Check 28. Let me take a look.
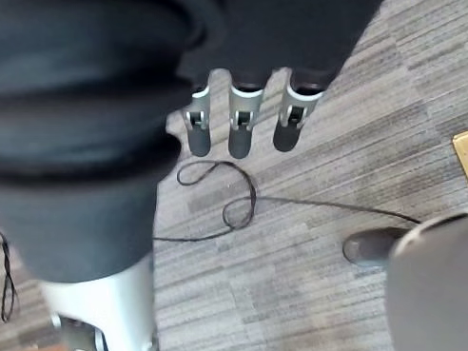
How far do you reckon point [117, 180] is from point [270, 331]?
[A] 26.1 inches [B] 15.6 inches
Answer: [A]
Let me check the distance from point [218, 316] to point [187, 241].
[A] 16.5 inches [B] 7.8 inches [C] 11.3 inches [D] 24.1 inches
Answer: [B]
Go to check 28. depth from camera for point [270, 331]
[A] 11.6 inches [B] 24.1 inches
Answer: [B]
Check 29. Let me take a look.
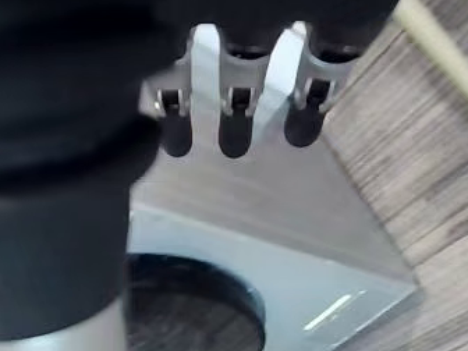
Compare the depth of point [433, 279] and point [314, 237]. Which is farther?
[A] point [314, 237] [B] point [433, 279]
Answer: [B]
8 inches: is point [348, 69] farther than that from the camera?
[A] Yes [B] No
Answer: [B]
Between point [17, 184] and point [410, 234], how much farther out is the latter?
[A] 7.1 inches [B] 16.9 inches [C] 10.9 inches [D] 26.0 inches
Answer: [D]
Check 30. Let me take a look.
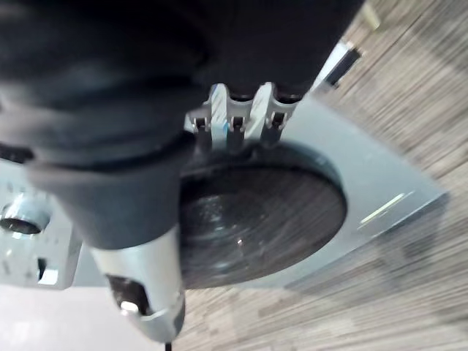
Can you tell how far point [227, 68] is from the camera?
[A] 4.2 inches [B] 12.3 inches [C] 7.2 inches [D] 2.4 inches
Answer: [D]
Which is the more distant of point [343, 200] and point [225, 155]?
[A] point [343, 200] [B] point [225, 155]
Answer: [A]
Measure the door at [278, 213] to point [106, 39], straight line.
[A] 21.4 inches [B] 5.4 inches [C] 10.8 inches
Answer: [C]
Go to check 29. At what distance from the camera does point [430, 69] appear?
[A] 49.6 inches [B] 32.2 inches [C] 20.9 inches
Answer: [B]
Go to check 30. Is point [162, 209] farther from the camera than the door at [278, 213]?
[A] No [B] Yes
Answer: [A]
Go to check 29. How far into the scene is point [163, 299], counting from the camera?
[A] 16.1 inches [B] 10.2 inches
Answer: [A]
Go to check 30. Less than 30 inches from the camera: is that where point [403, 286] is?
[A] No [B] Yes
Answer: [B]
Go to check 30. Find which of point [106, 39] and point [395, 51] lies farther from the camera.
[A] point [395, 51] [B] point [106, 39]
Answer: [A]
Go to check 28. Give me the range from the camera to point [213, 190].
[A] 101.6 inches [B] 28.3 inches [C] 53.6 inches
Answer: [B]
